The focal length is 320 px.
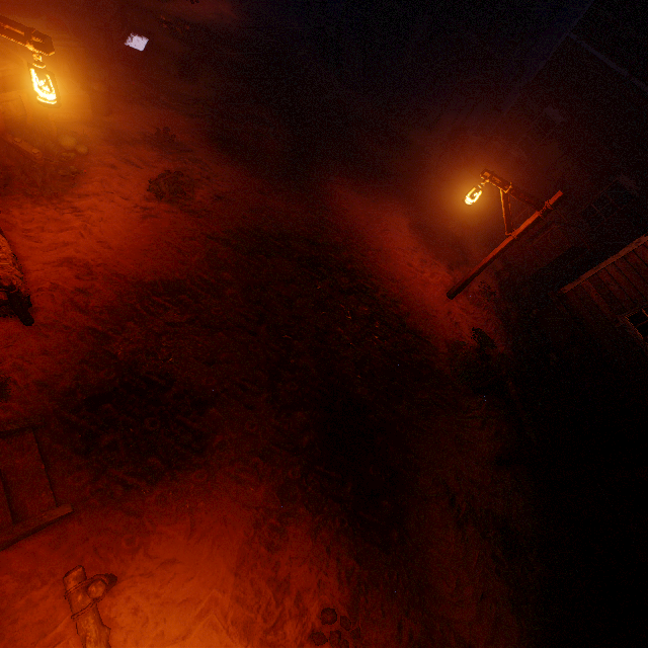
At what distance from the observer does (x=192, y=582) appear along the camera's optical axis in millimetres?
3859

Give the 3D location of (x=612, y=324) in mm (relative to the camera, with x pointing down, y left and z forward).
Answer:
(13, -7119, 8008)

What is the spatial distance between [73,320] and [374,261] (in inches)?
255

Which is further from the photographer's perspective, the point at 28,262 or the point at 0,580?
the point at 28,262

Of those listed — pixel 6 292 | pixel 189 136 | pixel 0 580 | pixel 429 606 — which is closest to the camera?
pixel 0 580

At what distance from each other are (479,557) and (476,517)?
1.89ft

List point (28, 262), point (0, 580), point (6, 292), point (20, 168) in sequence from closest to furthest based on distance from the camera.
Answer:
1. point (0, 580)
2. point (6, 292)
3. point (28, 262)
4. point (20, 168)

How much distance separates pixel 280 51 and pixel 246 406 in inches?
625

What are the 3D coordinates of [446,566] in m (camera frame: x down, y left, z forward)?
(3.79, -1.90, 5.06)

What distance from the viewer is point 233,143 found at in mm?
9039

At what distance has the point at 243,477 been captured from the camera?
4668 millimetres

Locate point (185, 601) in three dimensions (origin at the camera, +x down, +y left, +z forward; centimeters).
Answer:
(323, 161, 377)

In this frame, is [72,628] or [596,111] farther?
[596,111]

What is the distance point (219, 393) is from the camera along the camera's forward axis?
520cm

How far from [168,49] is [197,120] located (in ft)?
12.8

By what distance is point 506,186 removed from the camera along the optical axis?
645 centimetres

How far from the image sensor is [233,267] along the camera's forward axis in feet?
21.9

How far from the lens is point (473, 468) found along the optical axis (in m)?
6.21

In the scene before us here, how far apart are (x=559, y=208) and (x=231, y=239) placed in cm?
1082

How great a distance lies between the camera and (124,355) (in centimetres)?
496

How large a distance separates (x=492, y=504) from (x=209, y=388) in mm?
5500

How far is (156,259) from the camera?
6.10 meters

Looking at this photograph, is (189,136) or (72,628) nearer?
(72,628)
